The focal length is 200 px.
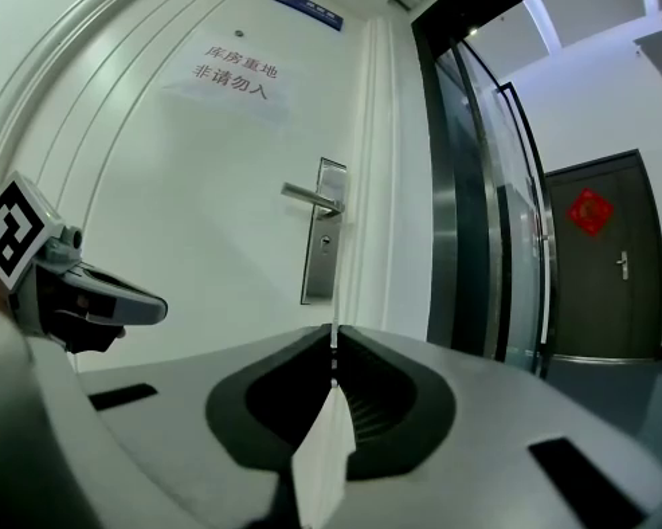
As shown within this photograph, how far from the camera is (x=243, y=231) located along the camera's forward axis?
367mm

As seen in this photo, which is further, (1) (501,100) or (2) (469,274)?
(1) (501,100)

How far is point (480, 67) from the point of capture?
2.009ft

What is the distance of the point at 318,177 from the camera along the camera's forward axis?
0.433 meters

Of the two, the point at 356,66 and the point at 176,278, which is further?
the point at 356,66

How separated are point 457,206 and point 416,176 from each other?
0.482 ft

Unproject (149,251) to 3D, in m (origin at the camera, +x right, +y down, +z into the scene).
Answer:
(-0.307, -0.011, 0.280)

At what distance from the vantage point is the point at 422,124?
1.840 feet

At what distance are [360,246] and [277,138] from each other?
0.992 feet

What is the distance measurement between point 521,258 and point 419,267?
451mm

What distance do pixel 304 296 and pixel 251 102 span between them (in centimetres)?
43.6

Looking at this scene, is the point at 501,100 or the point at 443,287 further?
the point at 501,100

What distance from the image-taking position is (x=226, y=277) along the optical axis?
1.167 feet

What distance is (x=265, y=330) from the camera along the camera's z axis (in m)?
0.388

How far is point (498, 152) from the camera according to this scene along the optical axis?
1.723 feet

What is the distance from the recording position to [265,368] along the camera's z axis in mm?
70

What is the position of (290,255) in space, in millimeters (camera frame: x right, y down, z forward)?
(-82, -17, 411)

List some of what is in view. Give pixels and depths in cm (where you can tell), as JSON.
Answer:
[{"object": "red ornament", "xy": [590, 211]}, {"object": "paper notice", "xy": [238, 71], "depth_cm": 31.5}, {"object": "lock plate", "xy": [324, 254], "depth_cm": 43.1}]
